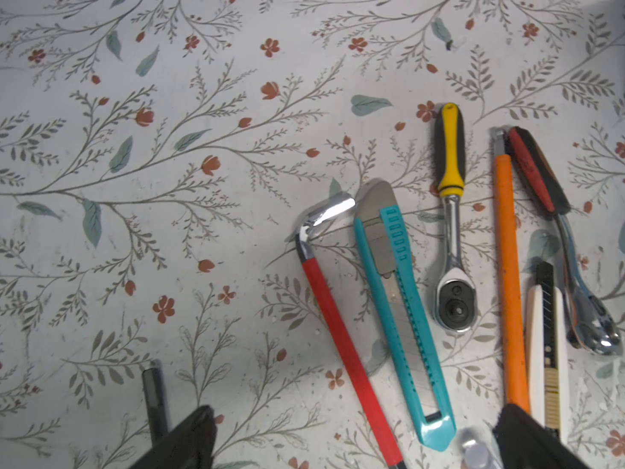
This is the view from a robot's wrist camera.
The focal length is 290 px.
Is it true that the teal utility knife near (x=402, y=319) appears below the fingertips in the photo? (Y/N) N.
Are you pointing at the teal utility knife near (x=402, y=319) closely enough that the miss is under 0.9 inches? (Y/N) N.
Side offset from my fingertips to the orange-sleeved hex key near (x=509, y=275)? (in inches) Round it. 4 inches right.
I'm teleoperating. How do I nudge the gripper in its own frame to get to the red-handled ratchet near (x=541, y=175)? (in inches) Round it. 5 inches right, 2 inches up, 5 inches forward.
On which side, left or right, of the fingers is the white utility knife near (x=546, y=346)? Right.
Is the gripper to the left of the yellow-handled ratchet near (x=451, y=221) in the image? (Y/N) Y.
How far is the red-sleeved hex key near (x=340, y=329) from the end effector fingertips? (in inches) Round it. 4 inches.
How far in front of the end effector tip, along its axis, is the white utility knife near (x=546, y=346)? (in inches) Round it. 3 inches.
